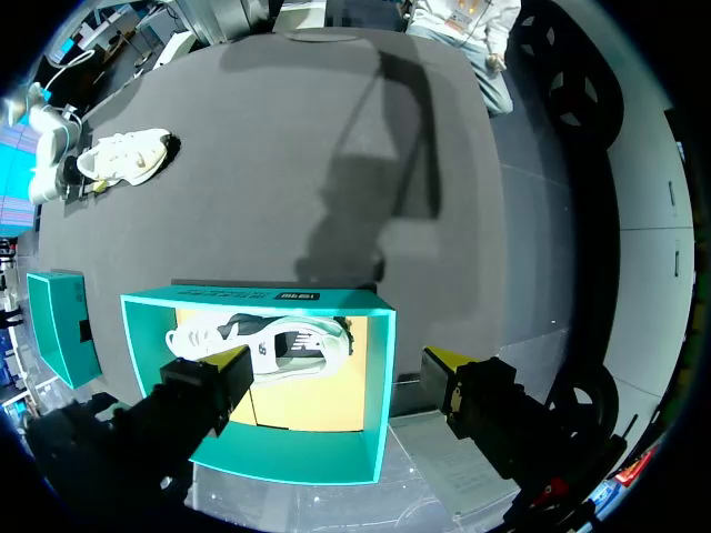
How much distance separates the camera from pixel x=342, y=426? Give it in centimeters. 37.4 centimeters
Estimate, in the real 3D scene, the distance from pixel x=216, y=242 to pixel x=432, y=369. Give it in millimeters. 382 millimeters
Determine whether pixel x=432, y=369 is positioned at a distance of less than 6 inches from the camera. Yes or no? yes
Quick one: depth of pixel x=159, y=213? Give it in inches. 13.6 inches
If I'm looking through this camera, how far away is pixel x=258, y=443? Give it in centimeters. 31.5 centimeters
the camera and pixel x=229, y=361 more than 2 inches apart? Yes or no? yes
